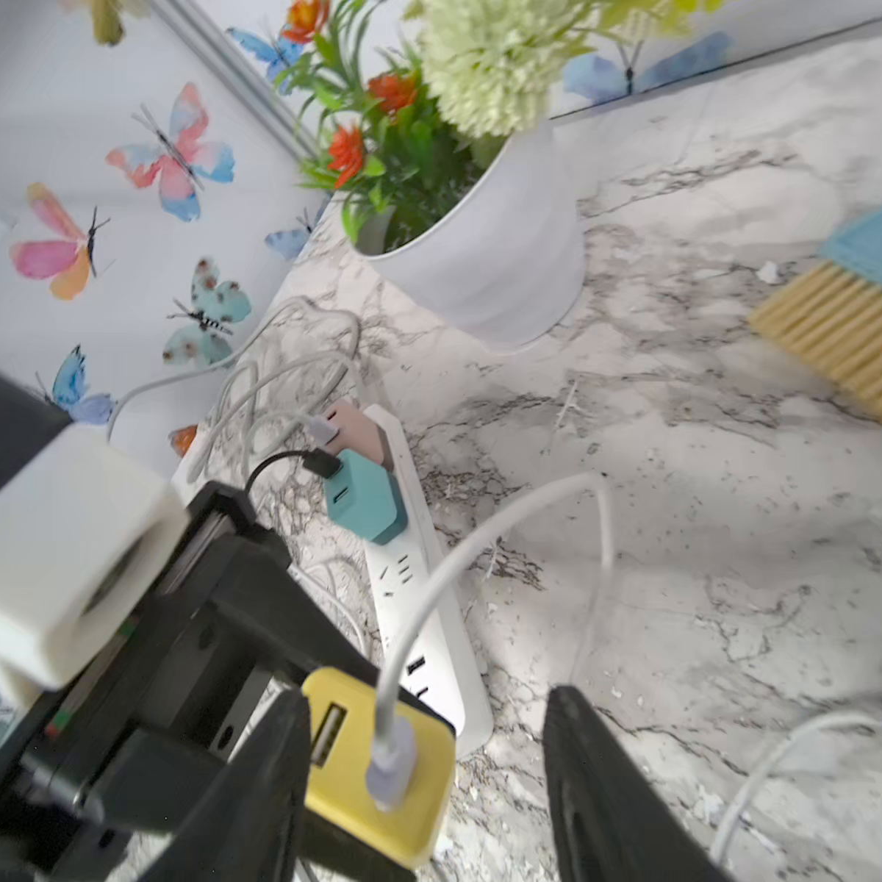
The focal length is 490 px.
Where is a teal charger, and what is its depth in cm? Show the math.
Pixel: (362, 491)
Edges: (328, 478), (407, 521)
Apparent size = √((407 - 328)² + (521 - 478)²) = 90 px
Real size ≈ 5.2 cm
Distance from the camera = focal length × real size / apparent size = 490 × 5.2 / 90 = 28.3 cm
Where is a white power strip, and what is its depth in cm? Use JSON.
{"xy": [441, 678], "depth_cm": 24.2}
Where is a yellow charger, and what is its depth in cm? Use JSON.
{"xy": [397, 831], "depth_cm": 9.9}
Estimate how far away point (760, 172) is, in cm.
27.6
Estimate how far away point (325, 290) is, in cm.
58.9
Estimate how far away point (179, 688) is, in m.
0.12
